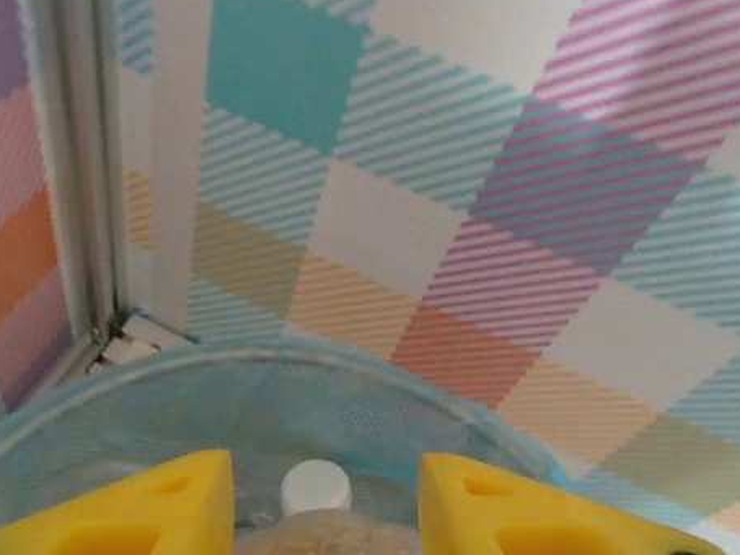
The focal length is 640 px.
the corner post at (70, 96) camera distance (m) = 0.38
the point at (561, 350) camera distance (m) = 0.43
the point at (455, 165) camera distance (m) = 0.36
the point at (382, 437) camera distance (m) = 0.29
